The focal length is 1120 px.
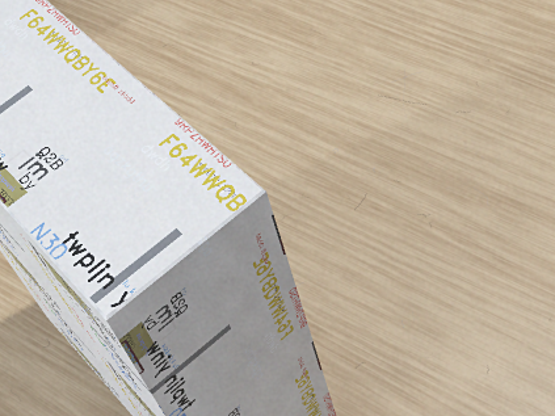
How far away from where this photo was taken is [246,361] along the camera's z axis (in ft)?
1.255

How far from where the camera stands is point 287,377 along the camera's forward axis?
411 millimetres

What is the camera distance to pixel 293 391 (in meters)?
0.421

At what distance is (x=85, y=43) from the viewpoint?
37.7 cm

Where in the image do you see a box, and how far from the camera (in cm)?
(122, 235), 32.9 cm

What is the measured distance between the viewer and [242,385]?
0.391 meters

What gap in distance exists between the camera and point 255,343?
379 millimetres
